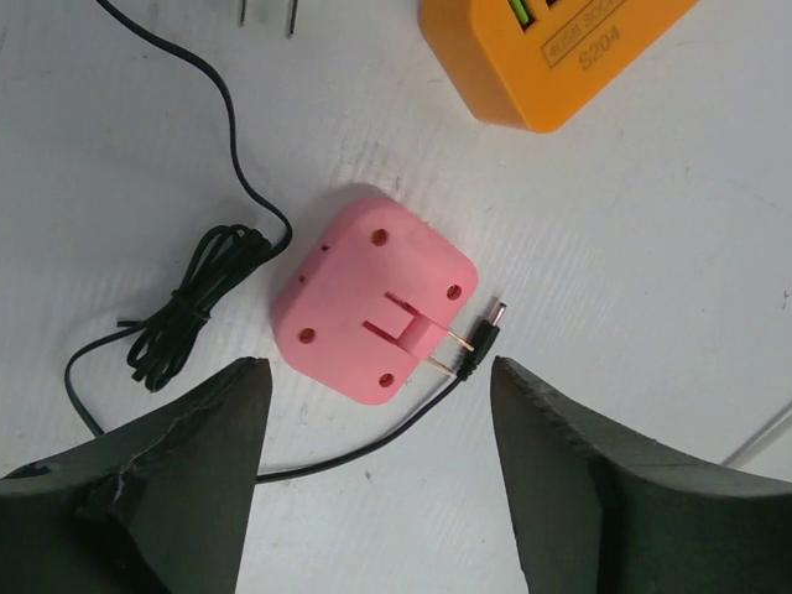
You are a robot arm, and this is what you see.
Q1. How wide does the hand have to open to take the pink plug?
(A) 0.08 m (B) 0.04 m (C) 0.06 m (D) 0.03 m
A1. (C)

